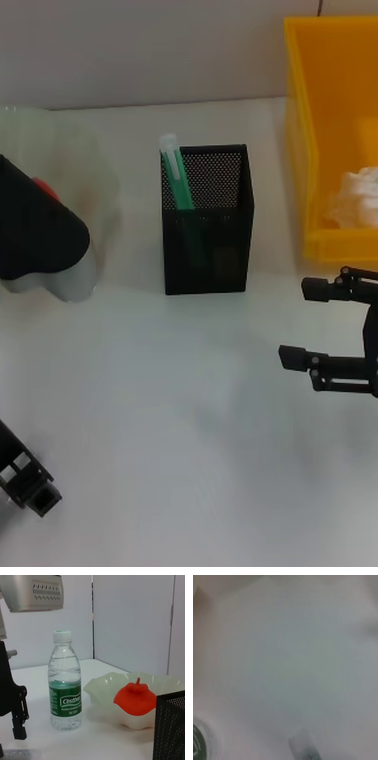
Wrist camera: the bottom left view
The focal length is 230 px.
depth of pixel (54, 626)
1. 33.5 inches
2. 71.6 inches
1.
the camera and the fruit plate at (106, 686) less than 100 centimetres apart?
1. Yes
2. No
1.
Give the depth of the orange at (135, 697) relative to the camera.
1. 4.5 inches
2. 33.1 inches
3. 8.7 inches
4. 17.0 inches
4.
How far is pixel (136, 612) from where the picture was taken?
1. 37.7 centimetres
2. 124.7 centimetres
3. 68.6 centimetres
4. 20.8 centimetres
3.
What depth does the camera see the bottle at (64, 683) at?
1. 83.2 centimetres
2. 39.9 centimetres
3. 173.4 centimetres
2.
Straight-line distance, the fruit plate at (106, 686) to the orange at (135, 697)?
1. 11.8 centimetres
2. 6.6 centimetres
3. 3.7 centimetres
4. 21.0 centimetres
1.
